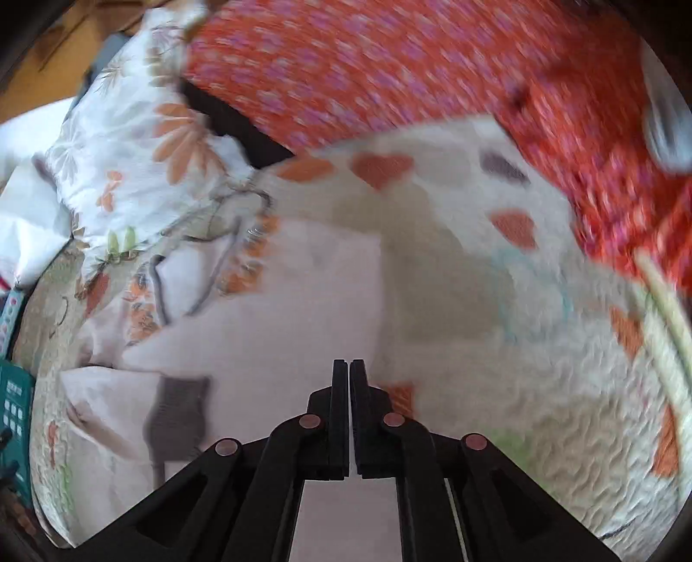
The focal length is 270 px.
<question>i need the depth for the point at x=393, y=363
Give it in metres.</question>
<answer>Around 0.197 m.</answer>
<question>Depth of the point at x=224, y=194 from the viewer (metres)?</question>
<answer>Around 0.358 m.</answer>
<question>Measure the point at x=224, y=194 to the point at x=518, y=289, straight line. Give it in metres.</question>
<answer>Around 0.401 m.</answer>
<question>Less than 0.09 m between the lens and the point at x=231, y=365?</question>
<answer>No.</answer>
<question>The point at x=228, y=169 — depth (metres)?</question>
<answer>Around 0.374 m.</answer>
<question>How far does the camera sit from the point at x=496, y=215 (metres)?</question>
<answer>Around 0.248 m.</answer>
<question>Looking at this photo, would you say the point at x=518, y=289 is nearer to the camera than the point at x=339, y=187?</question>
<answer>Yes.</answer>
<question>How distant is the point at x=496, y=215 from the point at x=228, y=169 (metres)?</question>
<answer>Around 0.396 m.</answer>
